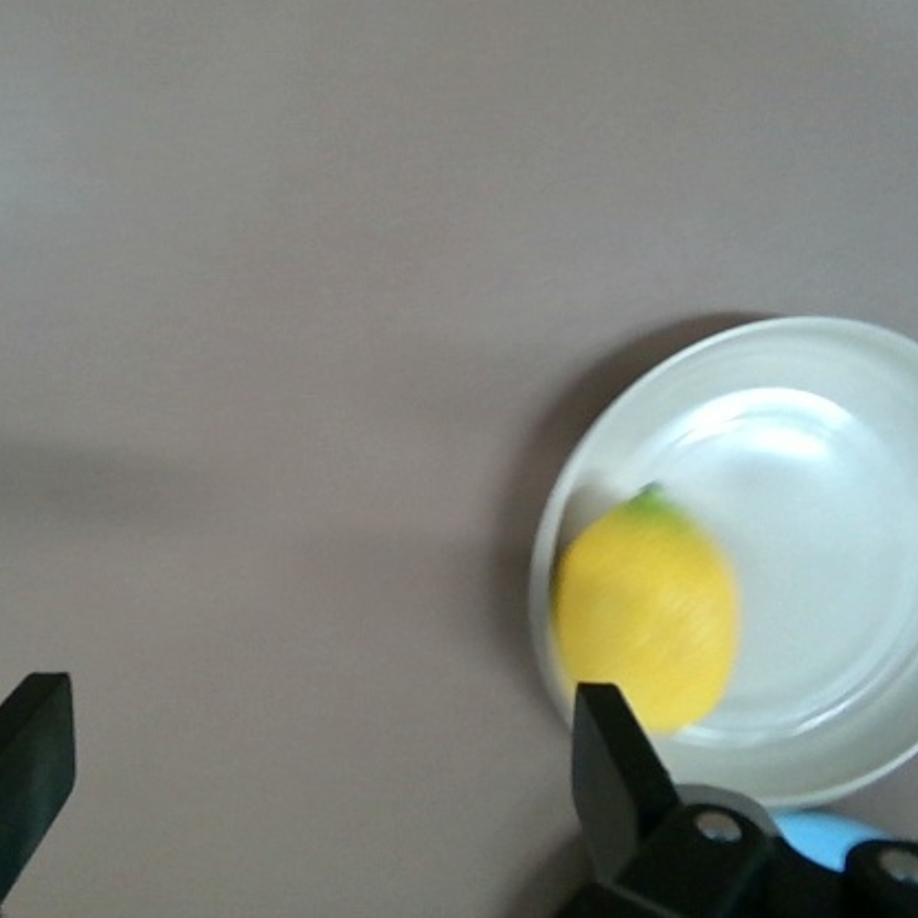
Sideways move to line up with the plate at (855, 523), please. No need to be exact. 0.21 metres to the right.
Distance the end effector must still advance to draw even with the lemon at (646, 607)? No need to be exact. 0.14 metres.
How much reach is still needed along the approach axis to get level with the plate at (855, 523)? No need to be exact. 0.19 metres.
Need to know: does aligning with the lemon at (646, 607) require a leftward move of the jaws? Nope.
